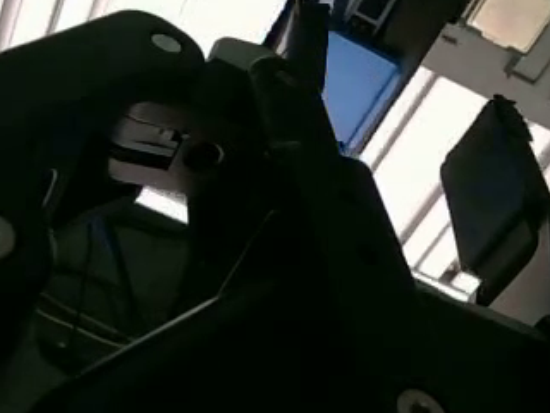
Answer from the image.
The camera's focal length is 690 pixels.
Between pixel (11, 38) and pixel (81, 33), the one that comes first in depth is pixel (81, 33).
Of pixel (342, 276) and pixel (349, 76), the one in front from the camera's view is pixel (342, 276).
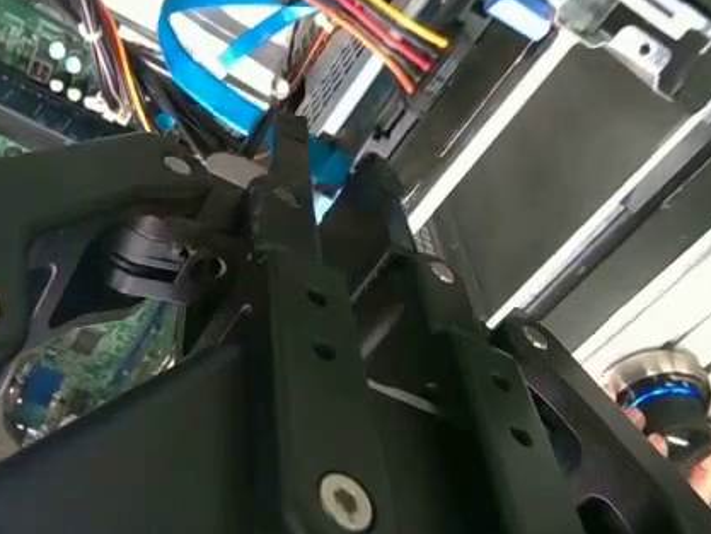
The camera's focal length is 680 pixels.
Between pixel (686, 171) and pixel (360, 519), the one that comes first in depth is pixel (360, 519).
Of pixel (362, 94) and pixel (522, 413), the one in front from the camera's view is pixel (522, 413).
